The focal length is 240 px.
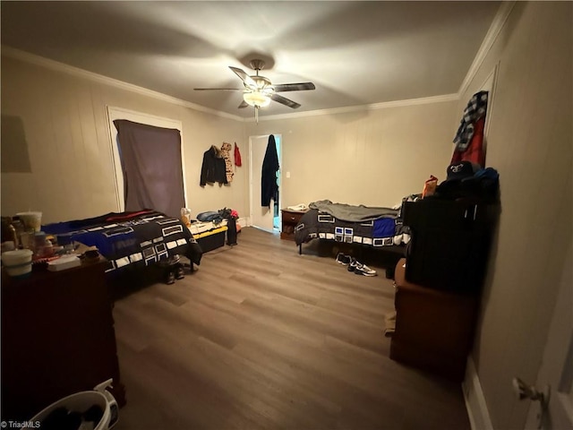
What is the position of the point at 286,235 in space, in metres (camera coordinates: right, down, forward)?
(-0.01, 0.39, 4.74)

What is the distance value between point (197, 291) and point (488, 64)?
11.4 ft

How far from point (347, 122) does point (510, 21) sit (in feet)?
9.36

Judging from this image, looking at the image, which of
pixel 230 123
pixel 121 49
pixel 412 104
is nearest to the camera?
pixel 121 49

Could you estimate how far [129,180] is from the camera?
11.2 ft

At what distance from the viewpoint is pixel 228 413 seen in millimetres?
1406

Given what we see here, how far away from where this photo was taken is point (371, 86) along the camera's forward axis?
3.23m

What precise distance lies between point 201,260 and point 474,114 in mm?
3555

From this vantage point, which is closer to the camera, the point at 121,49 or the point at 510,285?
the point at 510,285

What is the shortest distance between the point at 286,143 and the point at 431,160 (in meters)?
2.67

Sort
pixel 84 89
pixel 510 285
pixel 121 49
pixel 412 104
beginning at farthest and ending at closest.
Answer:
pixel 412 104 > pixel 84 89 > pixel 121 49 > pixel 510 285

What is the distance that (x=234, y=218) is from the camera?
4.32 metres

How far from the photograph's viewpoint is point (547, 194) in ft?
2.96

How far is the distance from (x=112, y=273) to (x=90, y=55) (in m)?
2.20

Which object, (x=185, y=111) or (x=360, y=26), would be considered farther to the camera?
(x=185, y=111)

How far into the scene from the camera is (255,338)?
2012 mm

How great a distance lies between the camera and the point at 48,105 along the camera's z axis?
269 centimetres

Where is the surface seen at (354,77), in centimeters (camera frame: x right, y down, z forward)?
(82, -165, 294)

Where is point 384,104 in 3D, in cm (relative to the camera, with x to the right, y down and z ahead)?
(160, -180, 399)

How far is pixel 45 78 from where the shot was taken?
2627 mm

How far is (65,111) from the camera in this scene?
2.81 metres

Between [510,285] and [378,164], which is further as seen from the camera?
[378,164]

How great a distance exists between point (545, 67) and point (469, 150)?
3.72ft
